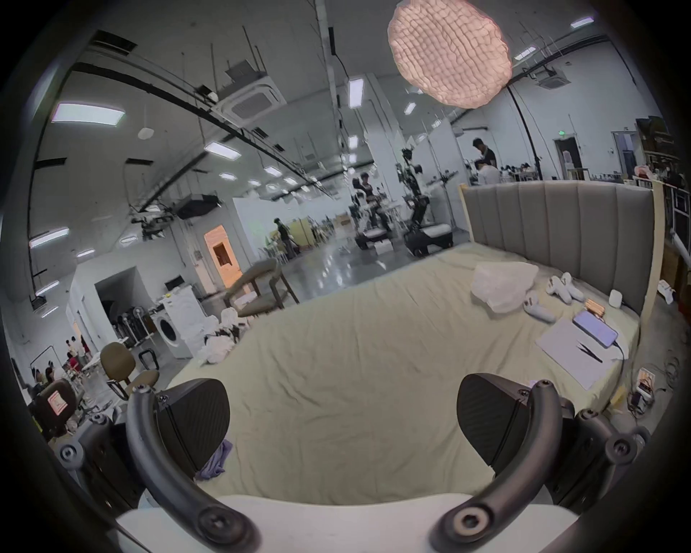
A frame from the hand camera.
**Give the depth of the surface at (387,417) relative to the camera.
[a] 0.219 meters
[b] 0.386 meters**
b

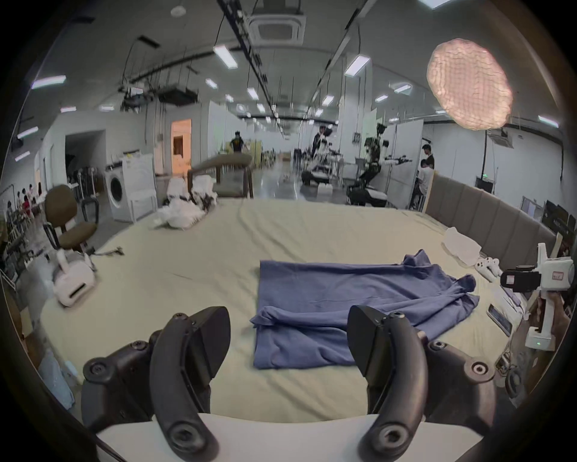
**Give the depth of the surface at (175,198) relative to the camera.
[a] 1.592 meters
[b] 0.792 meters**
b

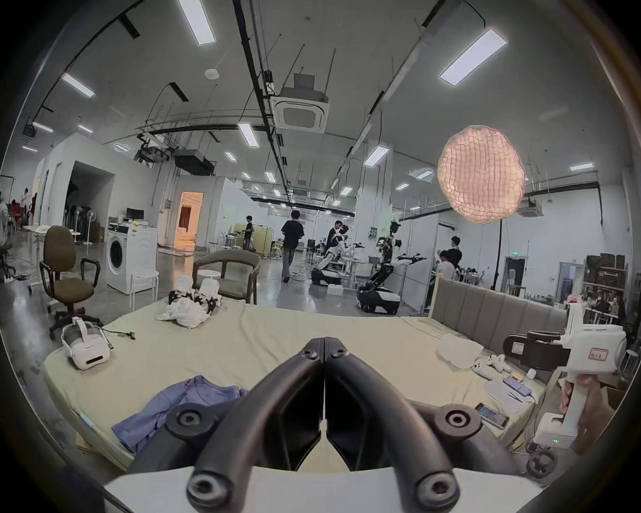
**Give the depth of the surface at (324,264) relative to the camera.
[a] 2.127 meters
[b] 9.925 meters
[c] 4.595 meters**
c

